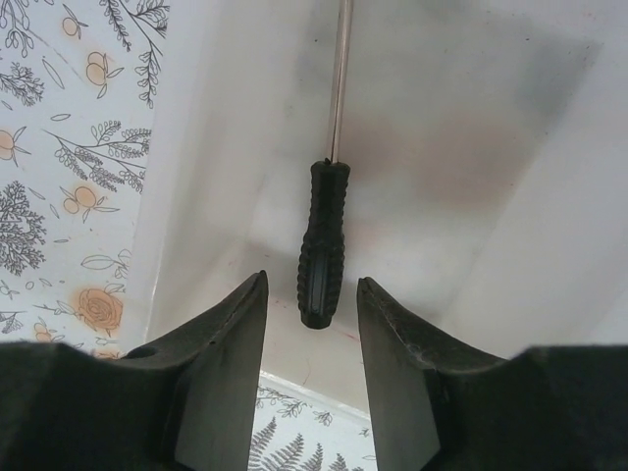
Prompt: Need the farther of the bin near (471, 147) and the spot at pixel (600, 382) from the camera.
Response: bin near (471, 147)

Prompt: Less than 300 mm from the camera: is that where the screwdriver near (322, 245) is?
Response: yes

Prompt: Could you tell me how far apart the spot at pixel (49, 402) and the bin near (471, 147) really are (millimetres)? Leave out the unit.
Response: 151

Prompt: What's the distance to the spot at pixel (374, 205) from the camera position (millimetres)? Leave out the unit.
Response: 165

Prompt: Tell me the distance from the camera to the spot at pixel (62, 335). I need it in millimetres. Leave out the unit.
Response: 232

Prompt: Could you estimate how far the spot at pixel (49, 402) is from the camera (millimetres)? Leave out the unit.
Response: 35

Prompt: Please compute the straight-line distance between the screwdriver near (322, 245) and the spot at pixel (137, 136). I need it in millimetres. Leave out the unit.
Response: 99

Prompt: For the spot at pixel (308, 401) and the spot at pixel (137, 136), whose distance to the camera is larger?
Response: spot at pixel (308, 401)

